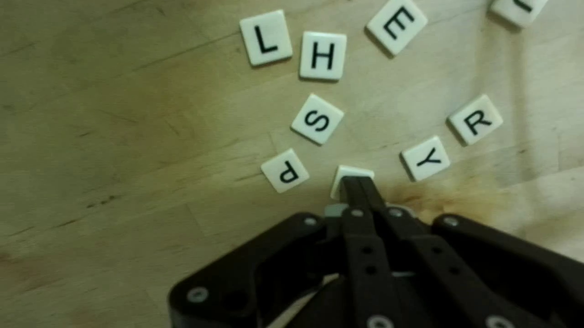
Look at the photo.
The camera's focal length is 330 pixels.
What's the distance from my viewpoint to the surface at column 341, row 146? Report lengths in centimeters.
16.6 centimeters
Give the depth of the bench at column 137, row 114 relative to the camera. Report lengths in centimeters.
15.7 centimeters
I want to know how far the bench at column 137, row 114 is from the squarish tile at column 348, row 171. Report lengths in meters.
0.106 meters
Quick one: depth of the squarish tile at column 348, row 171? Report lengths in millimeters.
171 millimeters
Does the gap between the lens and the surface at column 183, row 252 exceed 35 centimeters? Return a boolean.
false
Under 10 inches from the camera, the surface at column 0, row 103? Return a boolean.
true
